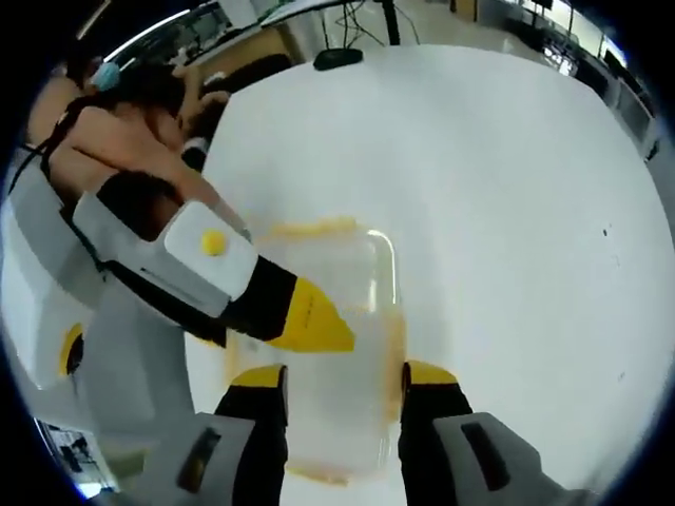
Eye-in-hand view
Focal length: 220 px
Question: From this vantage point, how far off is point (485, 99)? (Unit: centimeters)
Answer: 22.5

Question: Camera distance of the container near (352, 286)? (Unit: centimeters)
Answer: 19.9

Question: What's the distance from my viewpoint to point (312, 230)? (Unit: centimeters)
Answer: 22.3

